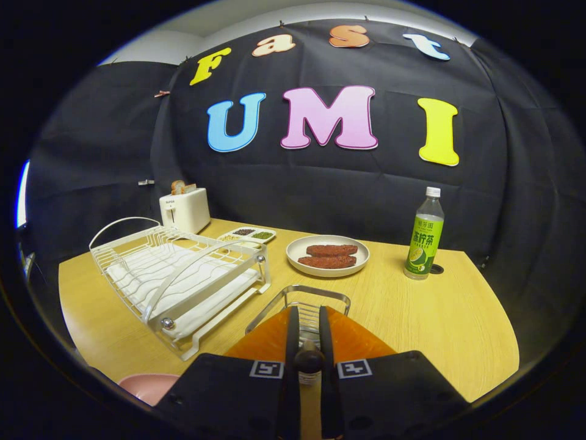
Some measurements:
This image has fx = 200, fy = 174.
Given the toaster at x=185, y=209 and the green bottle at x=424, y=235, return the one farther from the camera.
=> The toaster
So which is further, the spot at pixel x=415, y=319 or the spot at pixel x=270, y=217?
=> The spot at pixel x=270, y=217
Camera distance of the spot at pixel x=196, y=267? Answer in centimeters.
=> 39.6 cm
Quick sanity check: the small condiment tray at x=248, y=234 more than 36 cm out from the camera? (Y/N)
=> Y
